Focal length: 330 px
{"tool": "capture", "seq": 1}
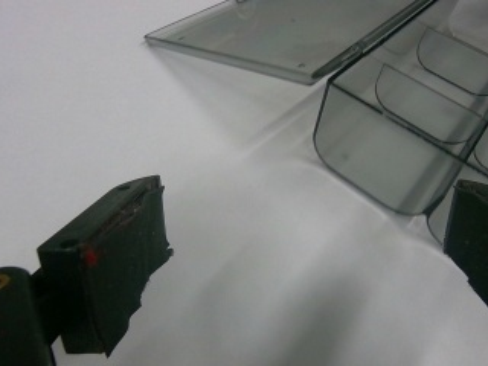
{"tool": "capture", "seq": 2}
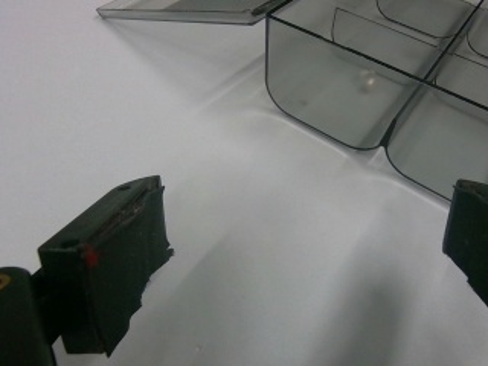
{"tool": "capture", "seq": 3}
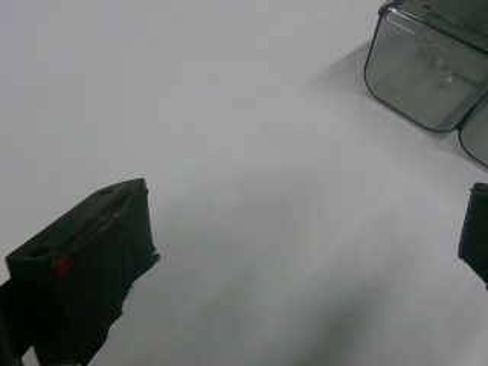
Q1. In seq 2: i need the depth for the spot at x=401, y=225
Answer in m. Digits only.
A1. 0.123

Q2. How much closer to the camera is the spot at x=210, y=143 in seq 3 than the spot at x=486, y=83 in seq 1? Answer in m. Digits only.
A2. 0.037

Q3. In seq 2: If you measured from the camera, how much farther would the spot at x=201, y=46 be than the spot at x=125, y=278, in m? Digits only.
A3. 0.119

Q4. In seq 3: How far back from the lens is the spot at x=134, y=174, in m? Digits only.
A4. 0.161

